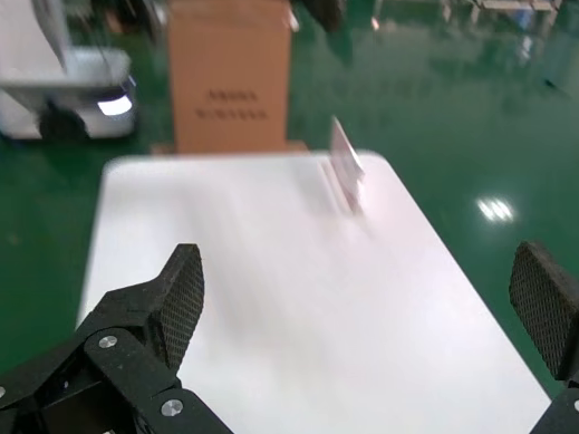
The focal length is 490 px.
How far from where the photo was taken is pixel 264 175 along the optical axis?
0.888 m

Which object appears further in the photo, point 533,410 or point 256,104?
point 256,104

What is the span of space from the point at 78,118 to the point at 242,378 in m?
1.374

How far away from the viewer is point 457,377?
1.804ft

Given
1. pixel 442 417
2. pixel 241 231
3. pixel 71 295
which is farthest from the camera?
pixel 71 295

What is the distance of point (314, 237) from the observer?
74.9 centimetres

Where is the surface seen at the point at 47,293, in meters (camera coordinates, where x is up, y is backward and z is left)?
(-0.186, -1.205, 0.577)

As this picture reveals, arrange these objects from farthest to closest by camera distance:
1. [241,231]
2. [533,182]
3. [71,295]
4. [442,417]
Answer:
[533,182], [71,295], [241,231], [442,417]

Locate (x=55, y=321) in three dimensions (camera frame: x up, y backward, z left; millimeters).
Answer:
(-239, -1136, 528)

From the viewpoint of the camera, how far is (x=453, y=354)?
57.4 centimetres

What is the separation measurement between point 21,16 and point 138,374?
1607 millimetres

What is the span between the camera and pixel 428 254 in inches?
27.97

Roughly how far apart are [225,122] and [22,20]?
2.032 feet

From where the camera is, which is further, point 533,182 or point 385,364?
point 533,182

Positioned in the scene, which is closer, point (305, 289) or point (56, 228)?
point (305, 289)

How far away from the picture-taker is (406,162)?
1969 mm

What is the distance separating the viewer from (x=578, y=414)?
7.3 centimetres

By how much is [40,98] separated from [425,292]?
56.44 inches

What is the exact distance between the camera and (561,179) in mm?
1857

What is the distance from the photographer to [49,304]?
117.9 cm

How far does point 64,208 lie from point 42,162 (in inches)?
11.88

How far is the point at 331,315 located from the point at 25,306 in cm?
87.2

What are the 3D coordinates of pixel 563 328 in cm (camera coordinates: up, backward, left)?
(-2.7, -11.2, -6.7)
